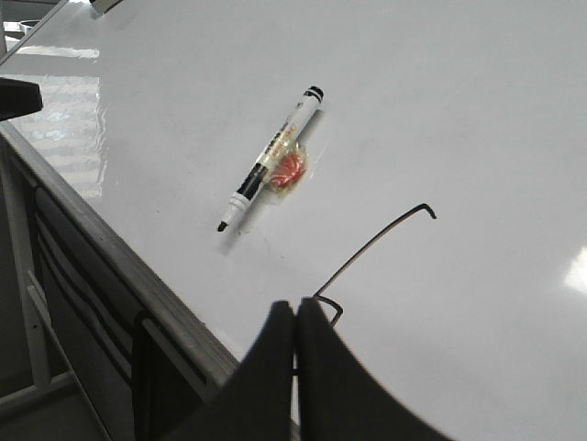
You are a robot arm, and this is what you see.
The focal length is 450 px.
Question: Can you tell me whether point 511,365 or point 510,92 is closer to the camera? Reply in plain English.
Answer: In this photo, of point 511,365 and point 510,92, the one closer to the camera is point 511,365.

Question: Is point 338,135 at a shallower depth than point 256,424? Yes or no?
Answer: no

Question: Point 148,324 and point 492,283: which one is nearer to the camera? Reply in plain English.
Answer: Of point 148,324 and point 492,283, nearest the camera position is point 492,283.

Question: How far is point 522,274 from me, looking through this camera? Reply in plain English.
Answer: Relative to the camera, point 522,274 sits at a depth of 23.8 centimetres.

